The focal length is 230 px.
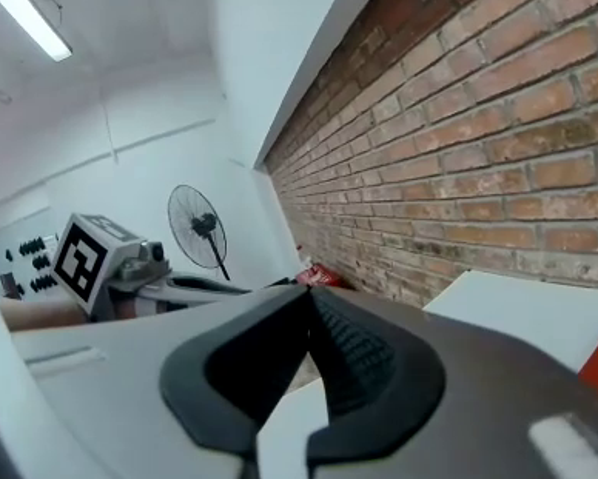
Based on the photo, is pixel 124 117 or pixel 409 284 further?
pixel 124 117

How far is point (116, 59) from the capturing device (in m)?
1.774

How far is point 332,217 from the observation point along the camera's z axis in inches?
49.50

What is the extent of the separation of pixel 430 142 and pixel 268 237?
2.438 metres

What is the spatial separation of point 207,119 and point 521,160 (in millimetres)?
2829

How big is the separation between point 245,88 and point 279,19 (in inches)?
34.70

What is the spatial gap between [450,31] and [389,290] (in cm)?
94.8

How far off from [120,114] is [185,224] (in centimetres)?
154.0

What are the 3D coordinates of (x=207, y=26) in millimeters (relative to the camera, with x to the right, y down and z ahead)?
(-1103, -2306, 1814)

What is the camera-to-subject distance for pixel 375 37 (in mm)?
415

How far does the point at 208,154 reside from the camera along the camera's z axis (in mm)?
2442

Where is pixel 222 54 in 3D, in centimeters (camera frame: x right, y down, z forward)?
(-72.3, -160.2, 159.3)

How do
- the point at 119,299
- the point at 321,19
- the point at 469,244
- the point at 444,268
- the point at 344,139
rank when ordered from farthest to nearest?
the point at 344,139 > the point at 444,268 > the point at 469,244 > the point at 321,19 > the point at 119,299

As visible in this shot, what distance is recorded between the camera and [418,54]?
35.0cm

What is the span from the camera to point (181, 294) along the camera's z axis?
19.7 cm

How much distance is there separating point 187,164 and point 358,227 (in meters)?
2.202

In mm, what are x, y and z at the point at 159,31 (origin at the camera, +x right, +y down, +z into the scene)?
(-1586, -2112, 1640)

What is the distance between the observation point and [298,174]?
150.1cm

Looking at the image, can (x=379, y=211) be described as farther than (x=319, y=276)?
No

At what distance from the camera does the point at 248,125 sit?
5.355ft

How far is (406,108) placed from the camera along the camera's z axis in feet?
1.524

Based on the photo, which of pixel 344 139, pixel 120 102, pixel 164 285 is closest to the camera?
pixel 164 285

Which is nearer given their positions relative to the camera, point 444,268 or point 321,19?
point 321,19
